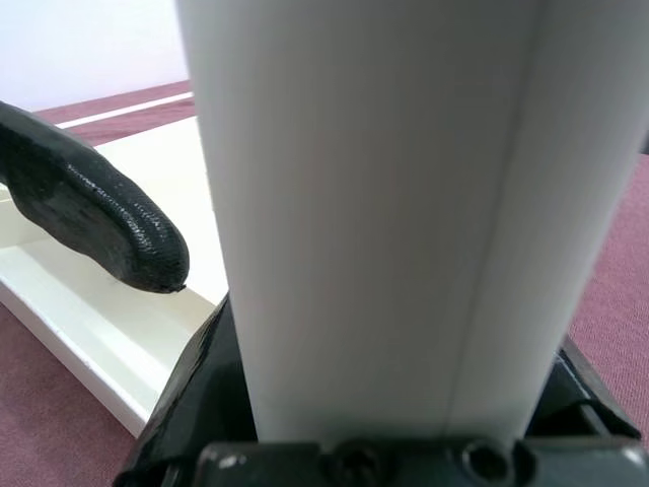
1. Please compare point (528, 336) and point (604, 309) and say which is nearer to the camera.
Point (528, 336).
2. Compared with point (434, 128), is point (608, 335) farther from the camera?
Yes.
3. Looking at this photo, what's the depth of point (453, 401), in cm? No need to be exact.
6 cm.
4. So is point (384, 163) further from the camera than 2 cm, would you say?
Yes.
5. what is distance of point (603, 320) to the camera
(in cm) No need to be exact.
23 cm.
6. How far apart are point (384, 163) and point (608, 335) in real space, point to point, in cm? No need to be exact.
24 cm.
